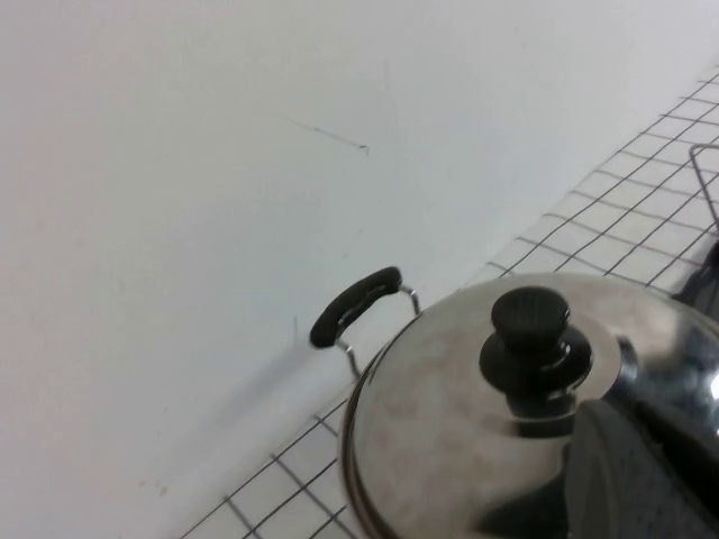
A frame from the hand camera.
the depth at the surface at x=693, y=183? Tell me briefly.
Estimated at 71.8cm.

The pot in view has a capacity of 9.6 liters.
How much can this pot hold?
9.6 liters

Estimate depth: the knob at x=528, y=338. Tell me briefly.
It's roughly 32.6cm from the lens.

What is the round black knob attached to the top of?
A shiny metal lid

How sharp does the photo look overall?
It looks somewhat soft and grainy, though the main shapes are still clear.

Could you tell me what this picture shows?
A tilted close-up of a covered metal pot with black fittings, in front of a plain pale surface and white tiles with dark grid lines.

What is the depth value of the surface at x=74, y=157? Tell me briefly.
About 39.1cm.

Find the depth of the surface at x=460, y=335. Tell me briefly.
Roughly 38.5cm from the viewpoint.

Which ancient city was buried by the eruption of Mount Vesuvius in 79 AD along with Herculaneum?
The Roman city of Pompeii was buried by that eruption.

